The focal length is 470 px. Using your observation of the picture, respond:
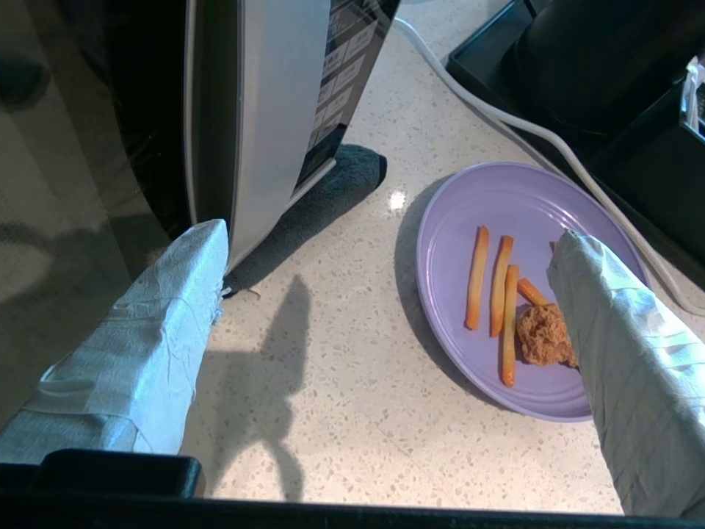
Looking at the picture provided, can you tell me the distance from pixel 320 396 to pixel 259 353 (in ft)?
0.15

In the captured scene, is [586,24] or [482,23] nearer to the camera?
[586,24]

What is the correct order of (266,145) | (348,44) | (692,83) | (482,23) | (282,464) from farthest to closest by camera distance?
(482,23) → (692,83) → (282,464) → (348,44) → (266,145)

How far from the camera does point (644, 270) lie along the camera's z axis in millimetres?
379

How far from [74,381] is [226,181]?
3.35 inches

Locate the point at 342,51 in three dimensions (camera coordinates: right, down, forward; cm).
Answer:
(-0.4, -8.9, 19.8)

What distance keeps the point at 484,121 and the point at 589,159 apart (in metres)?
0.10

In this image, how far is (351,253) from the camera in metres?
0.34

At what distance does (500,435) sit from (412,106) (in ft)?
0.91

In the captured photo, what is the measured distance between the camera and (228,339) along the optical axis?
29.4 centimetres

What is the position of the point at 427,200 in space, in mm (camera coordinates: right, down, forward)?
(60, -52, 383)

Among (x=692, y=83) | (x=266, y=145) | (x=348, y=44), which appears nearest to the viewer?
(x=266, y=145)

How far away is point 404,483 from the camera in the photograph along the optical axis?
0.946 feet

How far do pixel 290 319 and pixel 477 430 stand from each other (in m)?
0.14

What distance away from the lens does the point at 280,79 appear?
13.1cm

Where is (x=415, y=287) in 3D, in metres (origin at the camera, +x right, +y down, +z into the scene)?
(0.045, 0.017, 0.347)

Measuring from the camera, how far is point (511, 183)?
0.39 metres

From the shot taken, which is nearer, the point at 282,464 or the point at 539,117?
the point at 282,464

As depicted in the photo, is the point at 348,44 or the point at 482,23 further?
the point at 482,23

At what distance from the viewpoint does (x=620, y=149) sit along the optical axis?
410mm

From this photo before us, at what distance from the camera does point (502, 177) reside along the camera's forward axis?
0.39m

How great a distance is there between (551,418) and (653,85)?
27.8 centimetres

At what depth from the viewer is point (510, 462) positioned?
0.31 meters
